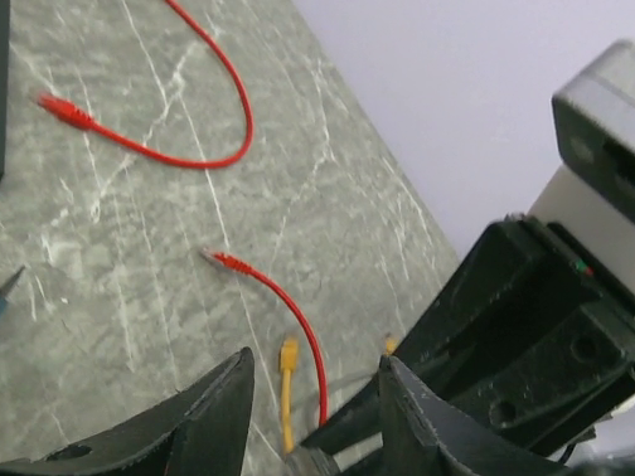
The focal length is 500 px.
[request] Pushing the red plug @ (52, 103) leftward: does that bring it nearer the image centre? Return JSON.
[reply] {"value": "no"}
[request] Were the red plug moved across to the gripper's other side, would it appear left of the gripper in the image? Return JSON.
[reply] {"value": "no"}
